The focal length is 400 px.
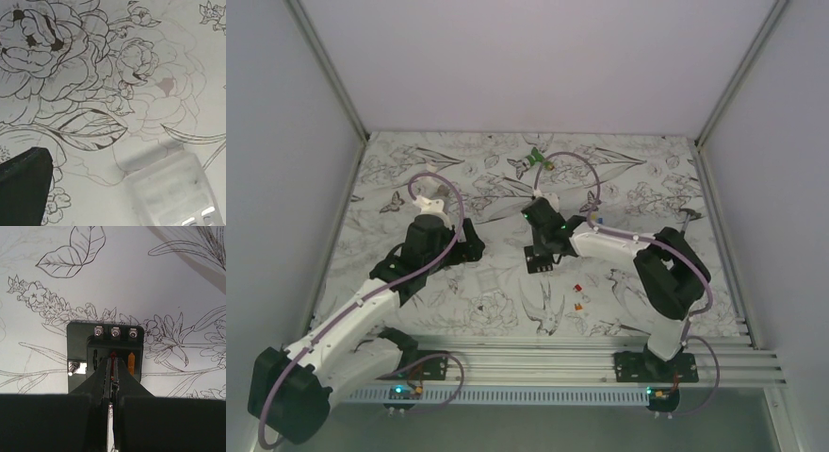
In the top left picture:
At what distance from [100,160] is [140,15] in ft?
0.33

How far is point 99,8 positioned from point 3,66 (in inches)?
2.78

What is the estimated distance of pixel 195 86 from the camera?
10.97 inches

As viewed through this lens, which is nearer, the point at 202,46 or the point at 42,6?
the point at 42,6

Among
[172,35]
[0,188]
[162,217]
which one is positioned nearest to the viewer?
[0,188]

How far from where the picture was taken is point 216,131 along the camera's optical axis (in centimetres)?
28.2

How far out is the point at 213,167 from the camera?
281mm

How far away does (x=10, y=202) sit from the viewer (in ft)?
0.39

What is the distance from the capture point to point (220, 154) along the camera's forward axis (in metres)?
0.28

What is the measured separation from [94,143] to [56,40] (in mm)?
69

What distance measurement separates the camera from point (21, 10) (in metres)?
0.25

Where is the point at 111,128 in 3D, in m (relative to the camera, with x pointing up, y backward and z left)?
(-0.010, -0.264, 0.000)

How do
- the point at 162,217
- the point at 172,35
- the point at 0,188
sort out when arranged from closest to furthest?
the point at 0,188, the point at 162,217, the point at 172,35

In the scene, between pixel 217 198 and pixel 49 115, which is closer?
pixel 49 115

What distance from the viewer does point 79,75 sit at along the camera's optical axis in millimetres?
260

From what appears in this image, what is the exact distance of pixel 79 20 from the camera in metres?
0.26

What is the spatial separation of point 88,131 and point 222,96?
10.1 centimetres

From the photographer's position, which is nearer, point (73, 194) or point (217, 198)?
point (73, 194)

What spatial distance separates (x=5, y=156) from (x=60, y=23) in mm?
89

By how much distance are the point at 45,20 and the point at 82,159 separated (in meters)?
0.09

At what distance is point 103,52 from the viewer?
264mm

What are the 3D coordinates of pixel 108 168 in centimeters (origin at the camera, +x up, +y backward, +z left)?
(-3.6, -26.3, 0.2)

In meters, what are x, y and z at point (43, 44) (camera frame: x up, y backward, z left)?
(0.043, -0.255, 0.042)
